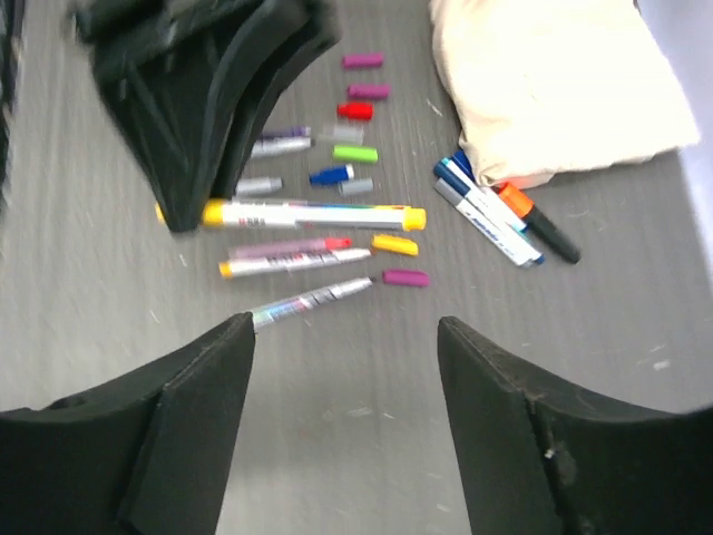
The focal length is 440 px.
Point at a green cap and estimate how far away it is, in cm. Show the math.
Location: (368, 155)
Opposite edges: (333, 152), (377, 155)
Apparent size = √((377 - 333)² + (155 - 152)²) = 44 px
Actual size ≈ 4.2 cm
Distance = focal length · actual size / apparent size = 440 · 4.2 / 44 = 42.0 cm
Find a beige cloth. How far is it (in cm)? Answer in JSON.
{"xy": [558, 84], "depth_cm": 46.0}
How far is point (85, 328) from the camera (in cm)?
32.4
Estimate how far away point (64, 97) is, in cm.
36.1
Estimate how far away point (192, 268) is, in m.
0.355
